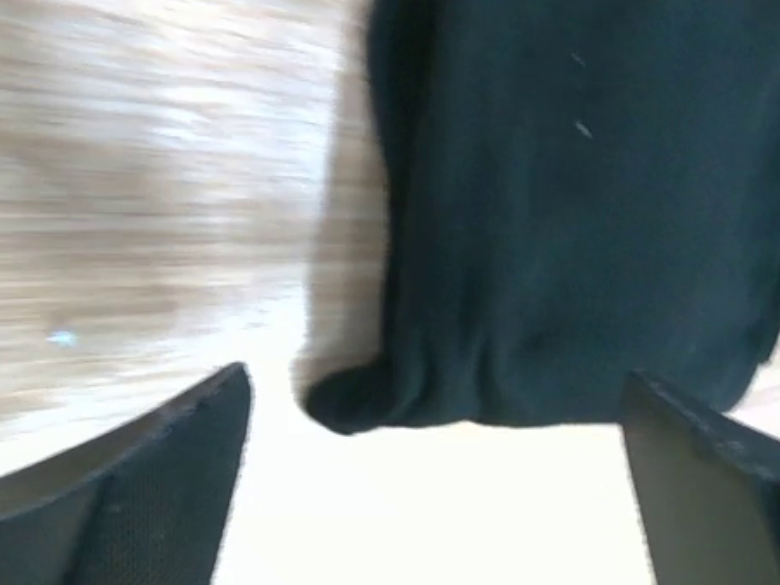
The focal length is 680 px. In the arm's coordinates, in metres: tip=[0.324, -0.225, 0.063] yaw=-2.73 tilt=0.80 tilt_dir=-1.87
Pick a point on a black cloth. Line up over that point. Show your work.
Black cloth: pixel (601, 54)
Where the gripper would land: (338, 319)
Offset right in the picture ~ 0.069 m
Offset up in the picture ~ 0.070 m
Picture right, in the arm's axes = (cos(yaw), sin(yaw)) = (cos(-2.73), sin(-2.73)) = (-0.916, -0.400)
Picture up, in the arm's axes = (-sin(yaw), cos(yaw)) = (0.400, -0.916)
Move = offset right * picture right + offset up * picture up = 0.069 * (-0.916, -0.400) + 0.070 * (0.400, -0.916) = (-0.035, -0.092) m
Target = tip + move = (0.324, -0.225) + (-0.035, -0.092) = (0.289, -0.317) m
Length of the move = sqrt((-0.035)**2 + (-0.092)**2) = 0.098 m
Lined up to begin with (within 0.02 m)? 0.098 >= 0.02, so no
